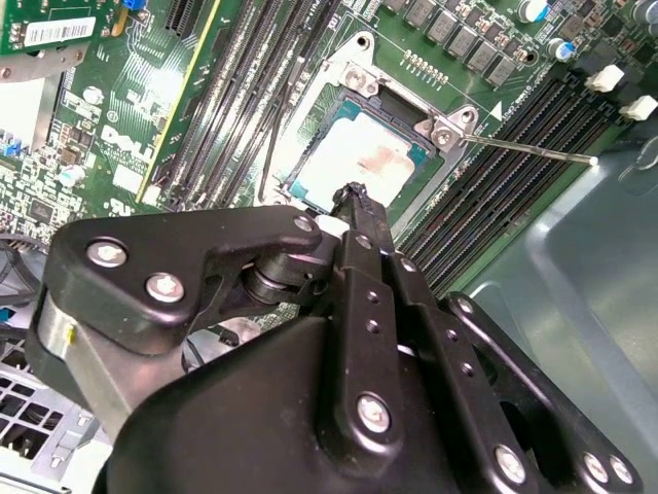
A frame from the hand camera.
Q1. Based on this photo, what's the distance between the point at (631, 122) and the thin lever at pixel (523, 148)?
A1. approx 7.8 centimeters

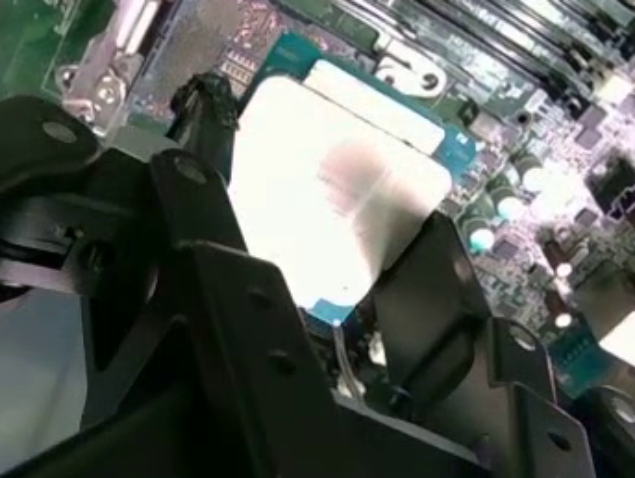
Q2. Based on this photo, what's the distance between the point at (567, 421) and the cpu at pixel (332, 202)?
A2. approx 6.3 centimeters

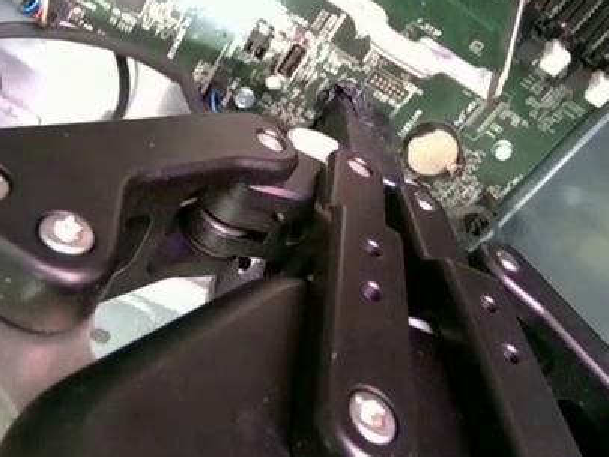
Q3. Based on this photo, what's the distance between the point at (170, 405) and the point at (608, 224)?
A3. approx 21.2 centimeters

